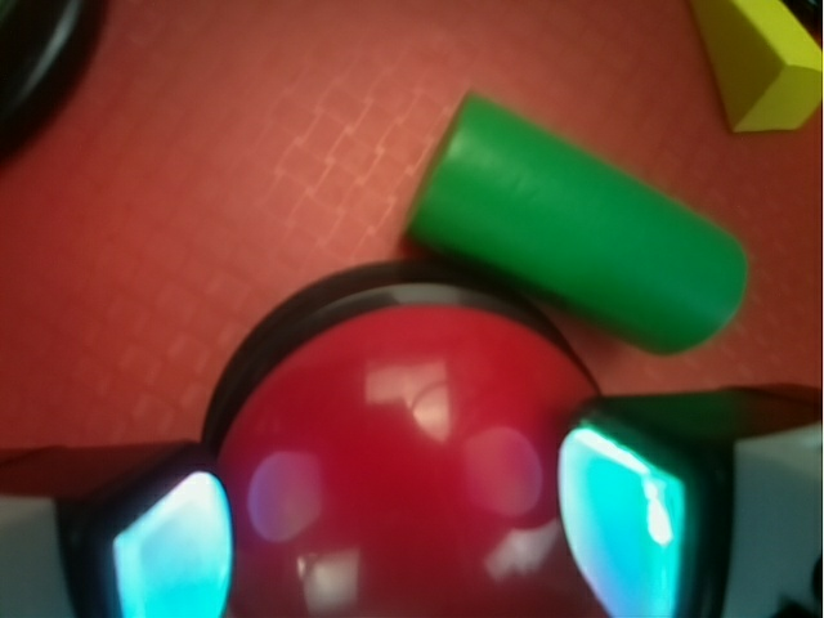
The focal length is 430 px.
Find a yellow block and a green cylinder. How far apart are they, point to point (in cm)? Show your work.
Yellow block: at (762, 58), depth ≈ 8.4 cm
Green cylinder: at (580, 237), depth ≈ 7.0 cm
Difference across the image ≈ 6.9 cm
Depth difference = 8.4 − 7.0 = 1.4 cm
Straight-line distance = √(difference across the image² + depth difference²) = √(6.9² + 1.4²) = 7.0 cm
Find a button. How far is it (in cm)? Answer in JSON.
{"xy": [401, 478], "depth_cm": 6.6}
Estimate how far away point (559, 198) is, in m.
0.069
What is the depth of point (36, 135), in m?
0.089
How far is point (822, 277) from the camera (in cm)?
9.8
